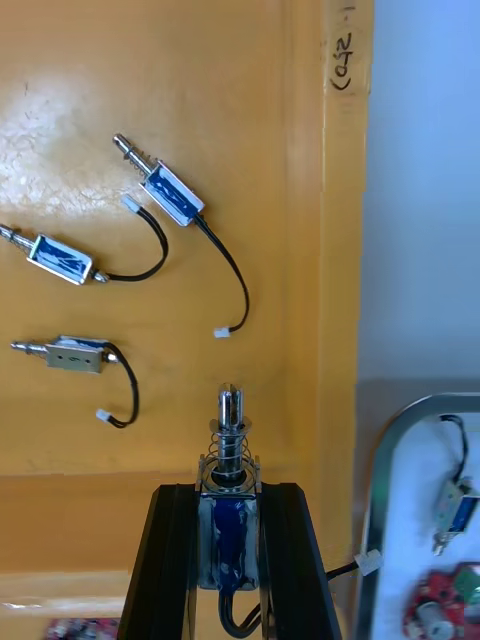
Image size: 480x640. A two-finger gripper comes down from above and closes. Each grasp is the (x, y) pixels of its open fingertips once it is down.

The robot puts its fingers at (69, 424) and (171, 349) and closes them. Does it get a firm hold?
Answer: Yes

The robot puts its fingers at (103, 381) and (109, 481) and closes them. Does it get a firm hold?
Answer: No

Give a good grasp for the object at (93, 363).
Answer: [[82, 385], [144, 342]]

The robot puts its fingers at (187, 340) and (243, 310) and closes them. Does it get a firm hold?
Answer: No

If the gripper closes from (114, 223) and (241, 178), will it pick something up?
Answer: No

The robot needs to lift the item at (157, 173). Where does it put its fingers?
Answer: [[202, 254], [240, 237]]

